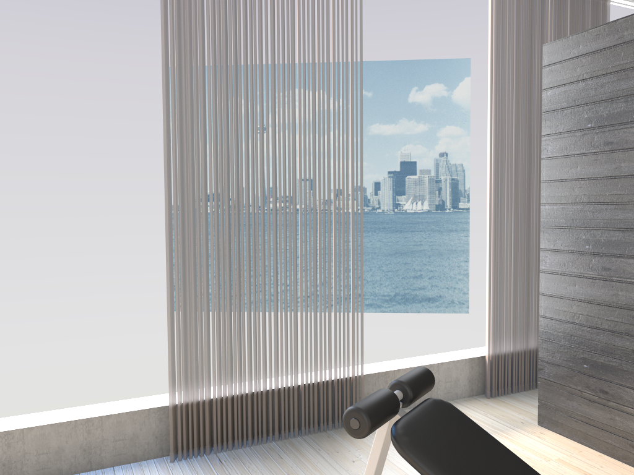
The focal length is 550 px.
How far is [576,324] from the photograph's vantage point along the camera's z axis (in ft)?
9.48

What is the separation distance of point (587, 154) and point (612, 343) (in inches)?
37.6

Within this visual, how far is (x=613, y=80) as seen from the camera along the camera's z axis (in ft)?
8.71

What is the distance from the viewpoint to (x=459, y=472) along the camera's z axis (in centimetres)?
134

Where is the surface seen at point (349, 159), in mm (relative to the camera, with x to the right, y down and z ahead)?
(1902, -4546, 32124)

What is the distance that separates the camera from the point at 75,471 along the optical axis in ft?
8.51

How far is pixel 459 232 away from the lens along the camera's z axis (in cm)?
3186

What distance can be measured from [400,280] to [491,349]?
28952 millimetres

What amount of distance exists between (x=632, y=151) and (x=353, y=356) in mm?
1761

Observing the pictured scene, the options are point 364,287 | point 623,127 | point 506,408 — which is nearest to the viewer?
point 623,127

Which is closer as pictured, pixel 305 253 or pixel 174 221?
pixel 174 221

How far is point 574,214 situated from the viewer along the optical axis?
2879 mm

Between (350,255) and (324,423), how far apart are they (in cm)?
2942

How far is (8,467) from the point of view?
247 centimetres

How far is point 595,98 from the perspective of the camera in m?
2.74

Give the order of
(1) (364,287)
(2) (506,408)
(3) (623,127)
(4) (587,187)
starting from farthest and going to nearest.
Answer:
(1) (364,287) > (2) (506,408) > (4) (587,187) > (3) (623,127)

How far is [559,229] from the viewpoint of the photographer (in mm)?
2966

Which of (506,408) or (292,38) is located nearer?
(292,38)

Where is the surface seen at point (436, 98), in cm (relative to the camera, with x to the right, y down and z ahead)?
(685, -799, 3157)

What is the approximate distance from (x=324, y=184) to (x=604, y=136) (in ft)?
4.66

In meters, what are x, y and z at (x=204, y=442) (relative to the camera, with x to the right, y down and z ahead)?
(-0.58, 1.05, 2.81)

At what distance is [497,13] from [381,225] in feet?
94.6

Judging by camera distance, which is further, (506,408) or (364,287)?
(364,287)
